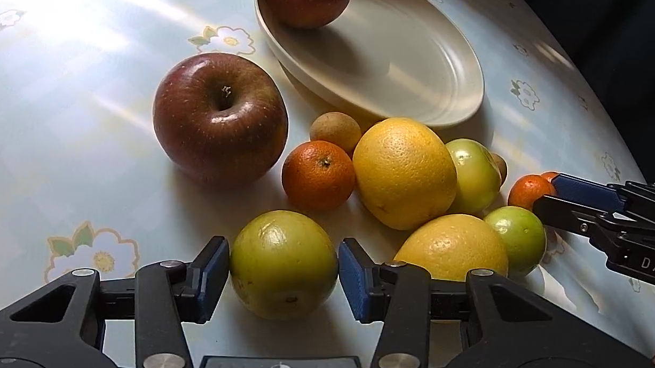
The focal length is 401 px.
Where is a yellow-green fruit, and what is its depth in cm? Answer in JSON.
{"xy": [283, 262], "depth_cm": 13.3}
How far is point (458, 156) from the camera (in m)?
0.224
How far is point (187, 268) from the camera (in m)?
0.110
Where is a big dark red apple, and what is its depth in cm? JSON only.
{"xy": [221, 124], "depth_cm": 16.8}
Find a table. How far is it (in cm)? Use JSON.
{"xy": [22, 47], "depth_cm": 22.2}
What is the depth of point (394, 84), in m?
0.298
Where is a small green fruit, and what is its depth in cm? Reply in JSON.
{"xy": [516, 239], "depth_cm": 19.4}
